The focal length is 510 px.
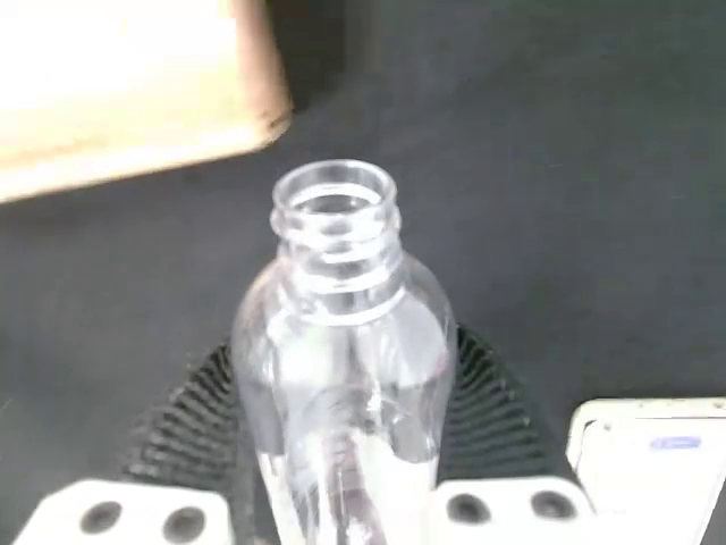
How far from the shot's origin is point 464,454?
0.307 feet

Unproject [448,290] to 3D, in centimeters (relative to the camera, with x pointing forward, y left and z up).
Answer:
(21.6, -3.9, -1.0)

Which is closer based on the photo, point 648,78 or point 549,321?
point 648,78

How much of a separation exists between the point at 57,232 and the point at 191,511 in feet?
0.557

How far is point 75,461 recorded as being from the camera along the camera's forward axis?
0.258 metres

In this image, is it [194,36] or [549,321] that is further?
[549,321]

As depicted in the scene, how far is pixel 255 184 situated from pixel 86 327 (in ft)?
0.333

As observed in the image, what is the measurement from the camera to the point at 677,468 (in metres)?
0.245

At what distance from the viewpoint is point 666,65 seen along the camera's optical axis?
0.177 meters

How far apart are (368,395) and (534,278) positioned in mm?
133

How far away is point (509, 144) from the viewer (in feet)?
0.626

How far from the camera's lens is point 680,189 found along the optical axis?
195 millimetres

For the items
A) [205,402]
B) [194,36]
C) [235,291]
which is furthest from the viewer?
[235,291]

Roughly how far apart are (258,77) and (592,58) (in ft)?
0.376

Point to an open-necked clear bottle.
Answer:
(342, 342)

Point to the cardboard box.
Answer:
(137,80)

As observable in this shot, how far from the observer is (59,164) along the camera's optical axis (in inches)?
5.73

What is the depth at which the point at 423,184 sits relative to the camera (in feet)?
0.648

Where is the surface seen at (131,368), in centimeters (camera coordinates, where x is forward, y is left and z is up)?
(23.5, 10.2, -4.6)
